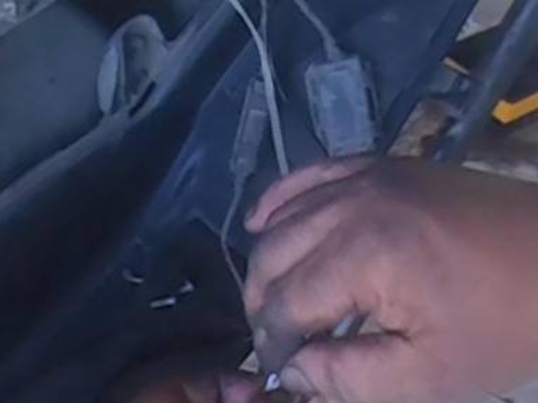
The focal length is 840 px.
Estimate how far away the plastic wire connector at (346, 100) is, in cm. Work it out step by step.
Endpoints: (333, 61), (353, 154)
Real size: about 6.1 cm
Size in the image = sqrt((353 - 333)^2 + (154 - 61)^2) = 95 px
Depth = focal length * real size / size in the image = 840 * 6.1 / 95 = 53.9 cm
